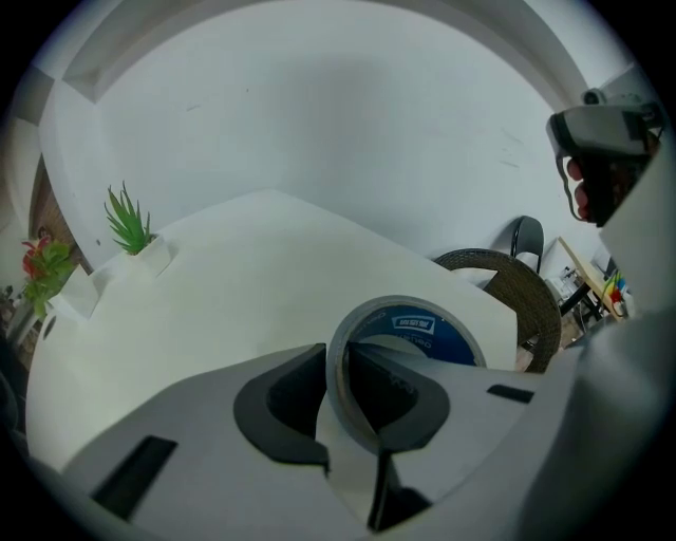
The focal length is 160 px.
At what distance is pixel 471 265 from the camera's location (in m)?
0.518

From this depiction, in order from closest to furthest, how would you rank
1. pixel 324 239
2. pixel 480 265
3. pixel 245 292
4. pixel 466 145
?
1. pixel 245 292
2. pixel 324 239
3. pixel 466 145
4. pixel 480 265

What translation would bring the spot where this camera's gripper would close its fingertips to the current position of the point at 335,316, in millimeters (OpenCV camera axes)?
(-11, -8, 35)

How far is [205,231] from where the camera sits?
0.235m

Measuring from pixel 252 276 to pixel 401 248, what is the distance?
202mm

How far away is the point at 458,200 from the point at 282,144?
59.6 centimetres

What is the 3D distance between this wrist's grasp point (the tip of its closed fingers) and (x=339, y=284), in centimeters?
7.2

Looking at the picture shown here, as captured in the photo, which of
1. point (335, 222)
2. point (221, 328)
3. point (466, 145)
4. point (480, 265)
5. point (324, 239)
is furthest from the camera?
point (480, 265)

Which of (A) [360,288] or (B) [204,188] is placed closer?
(A) [360,288]

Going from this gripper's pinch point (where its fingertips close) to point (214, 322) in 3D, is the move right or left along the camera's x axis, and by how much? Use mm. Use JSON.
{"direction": "left", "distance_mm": 126}

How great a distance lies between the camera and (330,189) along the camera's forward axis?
0.441 m

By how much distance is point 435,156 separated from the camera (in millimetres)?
374

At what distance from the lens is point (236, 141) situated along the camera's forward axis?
12.56 inches

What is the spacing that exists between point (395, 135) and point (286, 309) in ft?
1.588

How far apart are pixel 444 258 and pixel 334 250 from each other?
53.3 centimetres

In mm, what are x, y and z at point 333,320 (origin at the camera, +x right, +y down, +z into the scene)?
(-5, 48, 142)

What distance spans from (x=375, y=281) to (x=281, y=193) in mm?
340

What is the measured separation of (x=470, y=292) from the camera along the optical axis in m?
0.163

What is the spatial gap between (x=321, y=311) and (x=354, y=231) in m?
0.147

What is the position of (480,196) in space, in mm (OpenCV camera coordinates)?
(530, -271, 449)

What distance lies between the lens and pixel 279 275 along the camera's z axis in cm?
17.7

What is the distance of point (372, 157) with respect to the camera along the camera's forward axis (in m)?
0.383

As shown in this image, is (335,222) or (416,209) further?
(416,209)

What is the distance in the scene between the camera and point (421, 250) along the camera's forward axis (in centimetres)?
61.3

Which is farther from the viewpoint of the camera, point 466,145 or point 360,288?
point 466,145

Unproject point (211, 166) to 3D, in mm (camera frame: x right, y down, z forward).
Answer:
(-375, -303, 351)
